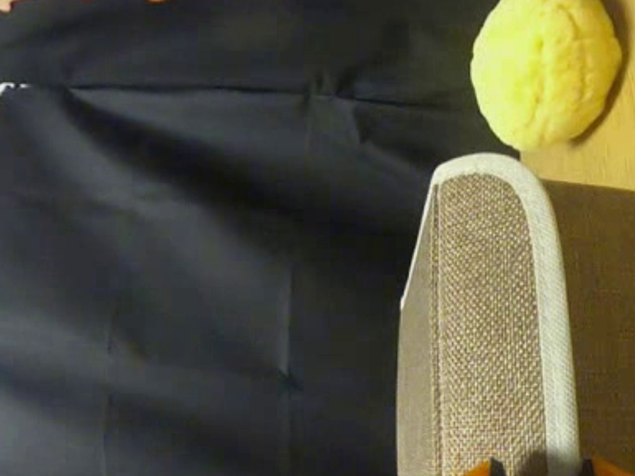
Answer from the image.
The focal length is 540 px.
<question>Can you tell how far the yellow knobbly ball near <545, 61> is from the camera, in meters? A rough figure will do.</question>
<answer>About 0.38 meters from the camera.</answer>
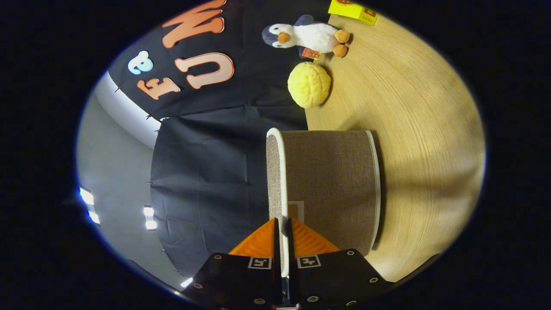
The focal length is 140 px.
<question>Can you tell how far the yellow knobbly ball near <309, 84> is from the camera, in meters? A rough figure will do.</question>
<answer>About 0.33 meters from the camera.</answer>
